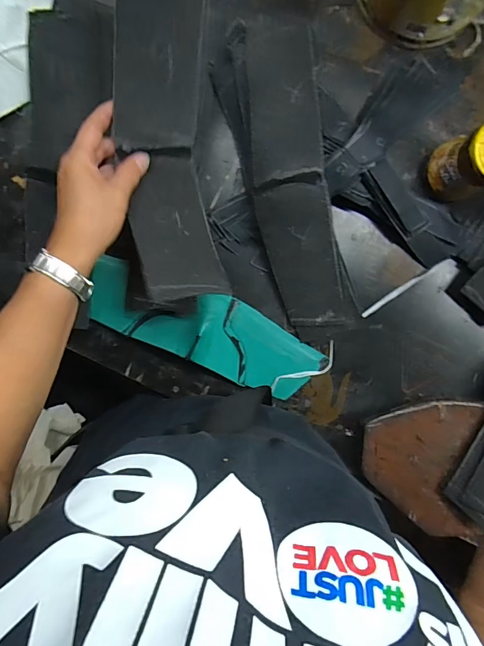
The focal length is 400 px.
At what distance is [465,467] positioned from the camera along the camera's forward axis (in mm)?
483

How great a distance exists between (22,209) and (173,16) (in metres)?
0.260

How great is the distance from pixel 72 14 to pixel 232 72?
17.3cm

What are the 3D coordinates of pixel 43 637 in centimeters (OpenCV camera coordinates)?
(-6.9, 11.0, 14.0)

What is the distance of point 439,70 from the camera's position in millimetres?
445

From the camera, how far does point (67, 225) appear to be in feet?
1.116

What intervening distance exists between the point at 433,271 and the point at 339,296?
0.120 meters

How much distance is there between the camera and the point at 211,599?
166 mm

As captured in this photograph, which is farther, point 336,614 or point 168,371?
point 168,371

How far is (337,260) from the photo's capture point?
1.519 feet

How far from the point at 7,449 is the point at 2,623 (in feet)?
0.675

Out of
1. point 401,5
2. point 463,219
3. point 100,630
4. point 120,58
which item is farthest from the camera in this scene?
point 463,219

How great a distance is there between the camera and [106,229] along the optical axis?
0.355 metres

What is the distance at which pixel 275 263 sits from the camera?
0.454 m

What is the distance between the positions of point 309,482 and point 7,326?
26.5cm

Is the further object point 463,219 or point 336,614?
point 463,219

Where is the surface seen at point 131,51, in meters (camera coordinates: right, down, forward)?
(-0.095, -0.235, 0.347)

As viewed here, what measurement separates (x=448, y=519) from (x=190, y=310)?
0.415 m

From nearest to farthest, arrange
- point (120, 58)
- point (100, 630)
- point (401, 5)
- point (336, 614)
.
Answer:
point (100, 630), point (336, 614), point (120, 58), point (401, 5)

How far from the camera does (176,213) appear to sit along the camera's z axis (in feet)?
1.248

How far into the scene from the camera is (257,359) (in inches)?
19.07

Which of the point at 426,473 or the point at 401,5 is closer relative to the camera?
the point at 401,5

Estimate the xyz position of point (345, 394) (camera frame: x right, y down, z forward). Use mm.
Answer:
(129, 90, 503)
